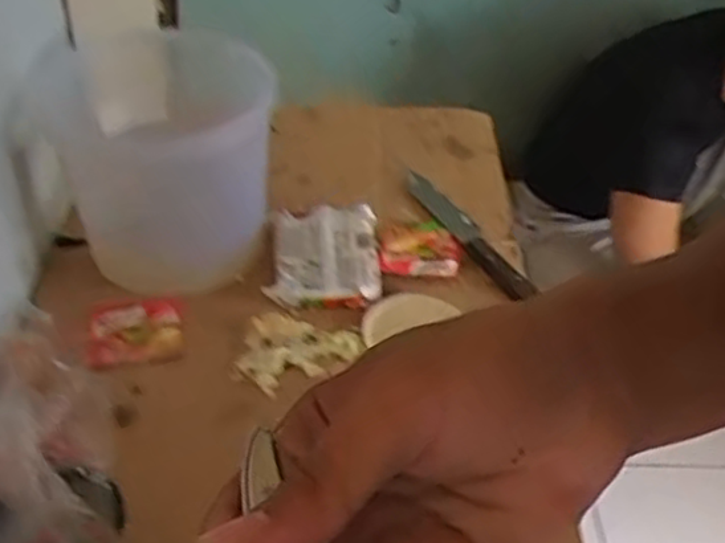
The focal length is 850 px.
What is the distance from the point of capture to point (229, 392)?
75.0 centimetres

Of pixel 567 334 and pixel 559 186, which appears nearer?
pixel 567 334

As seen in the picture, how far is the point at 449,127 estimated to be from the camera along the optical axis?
1.009 metres

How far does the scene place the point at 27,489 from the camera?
24.14 inches

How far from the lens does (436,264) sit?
2.794ft

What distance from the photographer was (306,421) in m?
0.254

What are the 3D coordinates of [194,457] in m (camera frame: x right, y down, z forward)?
(-0.140, 0.155, 0.711)

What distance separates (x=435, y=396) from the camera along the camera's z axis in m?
0.223

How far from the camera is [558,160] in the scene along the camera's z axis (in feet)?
5.153

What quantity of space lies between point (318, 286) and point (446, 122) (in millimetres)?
323

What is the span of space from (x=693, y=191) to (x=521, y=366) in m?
1.486

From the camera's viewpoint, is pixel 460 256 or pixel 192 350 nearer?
pixel 192 350

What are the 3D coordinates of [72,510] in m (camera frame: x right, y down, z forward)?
(-0.210, 0.173, 0.618)

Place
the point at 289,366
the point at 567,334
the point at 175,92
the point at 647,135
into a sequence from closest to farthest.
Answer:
the point at 567,334 → the point at 289,366 → the point at 175,92 → the point at 647,135

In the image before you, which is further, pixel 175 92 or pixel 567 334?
pixel 175 92

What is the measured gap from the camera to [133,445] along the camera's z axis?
0.716m

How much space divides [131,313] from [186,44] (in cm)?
30.3

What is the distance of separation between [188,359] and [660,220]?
2.771 feet

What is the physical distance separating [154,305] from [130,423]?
0.123 meters

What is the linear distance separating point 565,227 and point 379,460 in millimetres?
1447

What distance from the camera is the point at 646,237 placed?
4.400ft

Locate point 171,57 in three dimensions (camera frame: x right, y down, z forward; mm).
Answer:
(-209, -234, 935)

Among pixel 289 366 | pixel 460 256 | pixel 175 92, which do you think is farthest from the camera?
pixel 175 92
